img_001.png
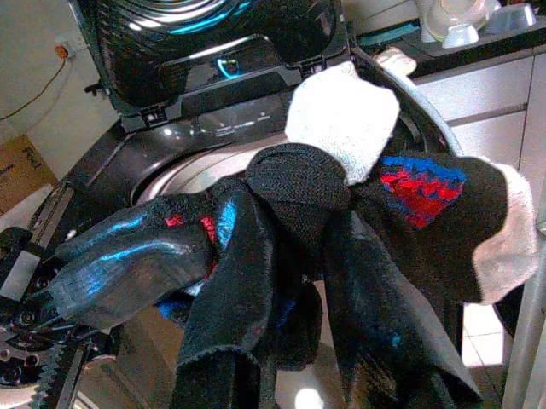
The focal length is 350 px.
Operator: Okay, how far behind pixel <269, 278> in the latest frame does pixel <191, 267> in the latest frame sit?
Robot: 3.4 centimeters.
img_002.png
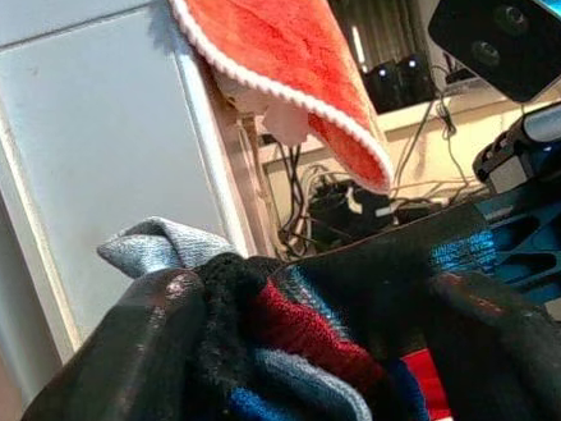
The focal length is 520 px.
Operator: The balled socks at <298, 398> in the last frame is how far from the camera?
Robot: 9.2 centimeters.
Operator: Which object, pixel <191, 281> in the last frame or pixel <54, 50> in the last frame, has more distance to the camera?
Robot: Pixel <54, 50> in the last frame.
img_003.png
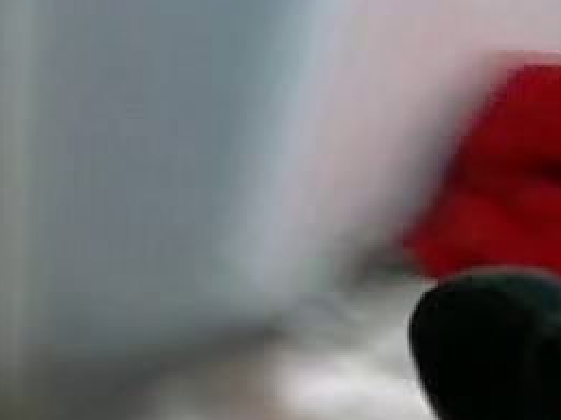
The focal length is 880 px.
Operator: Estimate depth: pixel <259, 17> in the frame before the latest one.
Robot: 37.8 centimeters.
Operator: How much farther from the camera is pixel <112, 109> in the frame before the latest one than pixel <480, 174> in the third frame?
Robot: 4.7 centimeters.
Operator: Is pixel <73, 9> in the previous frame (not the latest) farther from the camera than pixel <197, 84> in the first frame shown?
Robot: No.
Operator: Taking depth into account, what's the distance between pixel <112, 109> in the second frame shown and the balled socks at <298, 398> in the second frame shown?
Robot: 28.4 centimeters.
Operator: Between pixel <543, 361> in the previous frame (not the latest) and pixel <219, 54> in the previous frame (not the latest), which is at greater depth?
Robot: Pixel <219, 54> in the previous frame (not the latest).
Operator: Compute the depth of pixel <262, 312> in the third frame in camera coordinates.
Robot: 28.0 centimeters.
